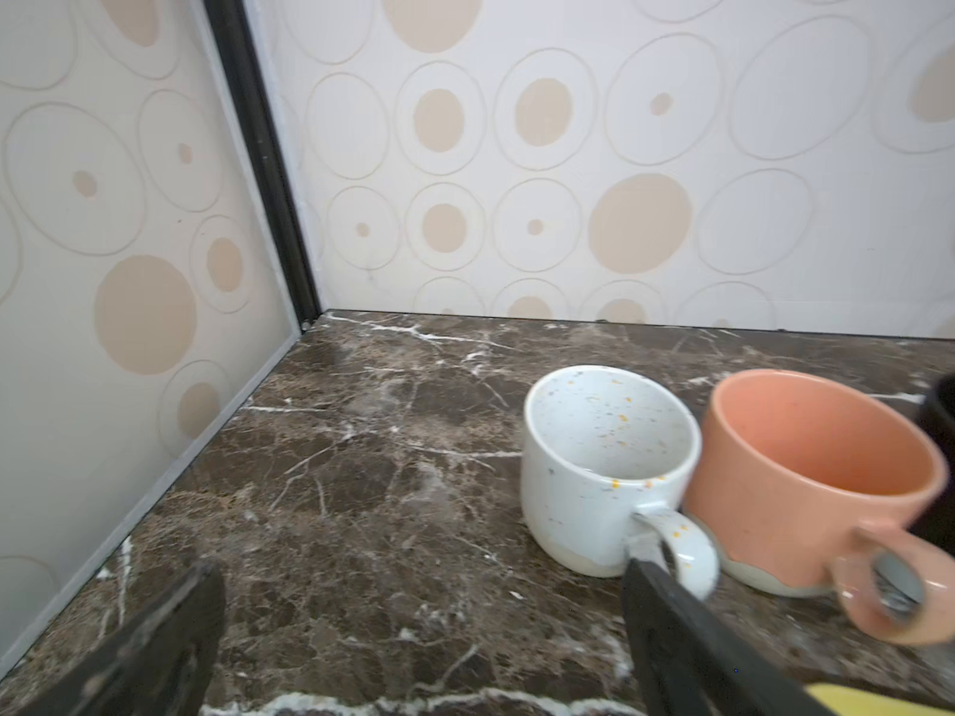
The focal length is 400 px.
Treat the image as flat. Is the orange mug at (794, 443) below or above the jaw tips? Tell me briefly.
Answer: In the image, the orange mug at (794, 443) is above the jaw tips.
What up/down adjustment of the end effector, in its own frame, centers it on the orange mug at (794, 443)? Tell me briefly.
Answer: It's 0.070 m down.
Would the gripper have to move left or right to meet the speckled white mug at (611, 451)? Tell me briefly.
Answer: Right!
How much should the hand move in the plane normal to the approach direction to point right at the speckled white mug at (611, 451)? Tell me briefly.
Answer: Go 0.136 m right and 0.096 m down.
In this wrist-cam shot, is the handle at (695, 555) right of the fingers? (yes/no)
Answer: yes
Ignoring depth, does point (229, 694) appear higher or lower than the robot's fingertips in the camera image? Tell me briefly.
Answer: Point (229, 694) is lower in the camera image.
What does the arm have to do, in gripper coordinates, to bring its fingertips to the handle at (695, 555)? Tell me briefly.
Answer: Move 0.118 m right, 0.061 m down and 0.057 m forward.
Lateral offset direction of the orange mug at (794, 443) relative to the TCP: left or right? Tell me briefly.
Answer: That's right.
